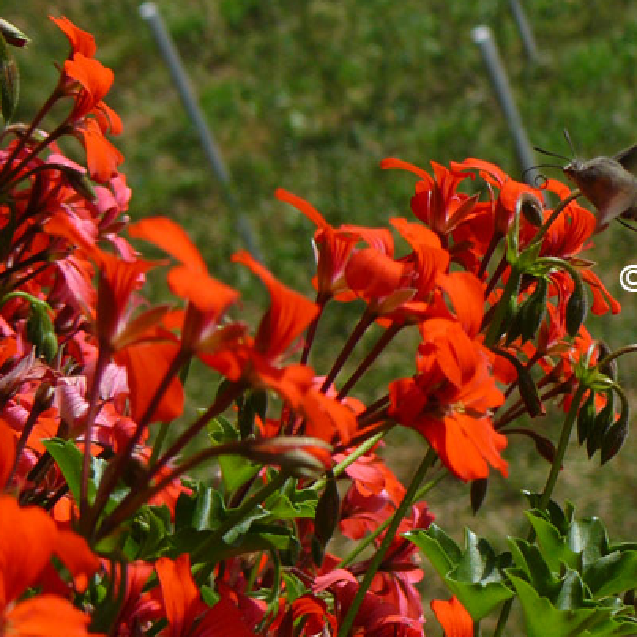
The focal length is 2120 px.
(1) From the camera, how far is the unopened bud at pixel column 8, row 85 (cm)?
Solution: About 61.3cm.
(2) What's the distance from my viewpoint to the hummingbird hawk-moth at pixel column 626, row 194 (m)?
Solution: 0.592m, roughly.
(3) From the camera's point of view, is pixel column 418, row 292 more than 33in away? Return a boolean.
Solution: False
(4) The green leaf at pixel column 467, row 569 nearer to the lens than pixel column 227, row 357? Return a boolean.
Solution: False
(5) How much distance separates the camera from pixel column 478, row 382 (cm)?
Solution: Its depth is about 48.3cm.
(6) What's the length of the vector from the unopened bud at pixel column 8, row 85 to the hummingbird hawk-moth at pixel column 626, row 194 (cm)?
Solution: That's roughly 18.2cm.
